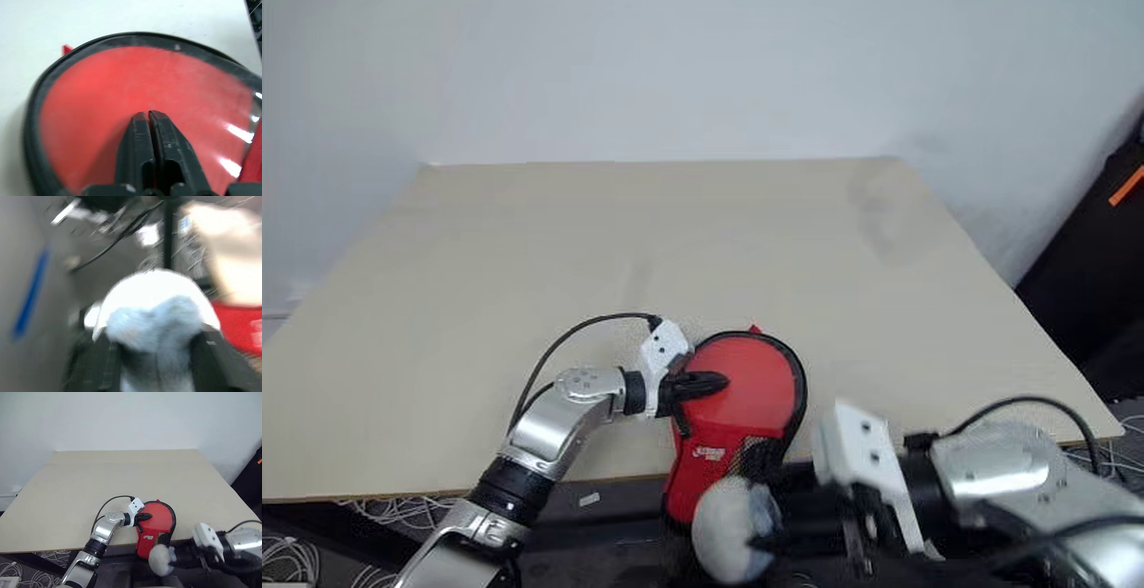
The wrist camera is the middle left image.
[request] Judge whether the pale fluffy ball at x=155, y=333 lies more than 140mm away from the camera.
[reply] no
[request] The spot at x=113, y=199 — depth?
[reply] around 259mm
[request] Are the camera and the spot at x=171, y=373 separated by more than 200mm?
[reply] no
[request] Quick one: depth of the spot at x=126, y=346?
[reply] around 77mm
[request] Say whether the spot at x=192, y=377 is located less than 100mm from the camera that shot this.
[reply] yes
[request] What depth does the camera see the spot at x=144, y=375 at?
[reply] around 82mm
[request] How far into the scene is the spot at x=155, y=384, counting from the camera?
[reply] around 84mm
